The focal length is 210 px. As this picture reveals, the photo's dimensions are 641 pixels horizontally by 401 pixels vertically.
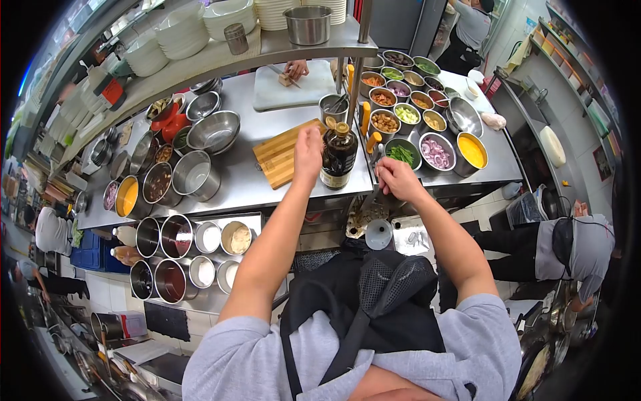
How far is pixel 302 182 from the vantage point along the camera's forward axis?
399mm

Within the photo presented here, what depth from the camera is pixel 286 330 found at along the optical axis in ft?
0.743

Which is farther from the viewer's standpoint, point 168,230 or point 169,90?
point 168,230

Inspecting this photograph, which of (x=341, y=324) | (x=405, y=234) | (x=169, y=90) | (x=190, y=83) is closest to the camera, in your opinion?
(x=341, y=324)

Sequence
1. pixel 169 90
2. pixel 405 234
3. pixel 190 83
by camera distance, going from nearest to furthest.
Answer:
pixel 169 90
pixel 190 83
pixel 405 234

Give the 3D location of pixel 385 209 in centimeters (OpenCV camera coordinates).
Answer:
(42.5, 3.8, 120.5)

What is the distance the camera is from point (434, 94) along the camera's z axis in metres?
0.822

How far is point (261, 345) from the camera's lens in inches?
7.52

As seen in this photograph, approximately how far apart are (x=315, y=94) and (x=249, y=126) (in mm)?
346

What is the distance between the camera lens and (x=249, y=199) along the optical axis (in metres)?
0.741

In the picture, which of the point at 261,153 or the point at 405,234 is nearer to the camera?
the point at 261,153

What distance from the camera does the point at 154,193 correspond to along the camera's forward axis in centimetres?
64.4

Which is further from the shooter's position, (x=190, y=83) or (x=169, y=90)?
(x=190, y=83)

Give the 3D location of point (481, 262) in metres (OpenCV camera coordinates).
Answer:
(0.325, 0.117, 0.294)

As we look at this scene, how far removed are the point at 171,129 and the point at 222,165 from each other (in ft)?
1.175

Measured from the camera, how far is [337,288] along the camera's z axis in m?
0.345

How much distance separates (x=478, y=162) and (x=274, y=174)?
85.1cm

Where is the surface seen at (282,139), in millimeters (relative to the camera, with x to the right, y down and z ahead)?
(-132, -246, 766)

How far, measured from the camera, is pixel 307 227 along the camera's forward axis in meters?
1.547

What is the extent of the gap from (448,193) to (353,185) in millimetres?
1265

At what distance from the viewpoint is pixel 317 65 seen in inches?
35.85

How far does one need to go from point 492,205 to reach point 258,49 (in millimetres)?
2499

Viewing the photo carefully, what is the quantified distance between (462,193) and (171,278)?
2.207 m
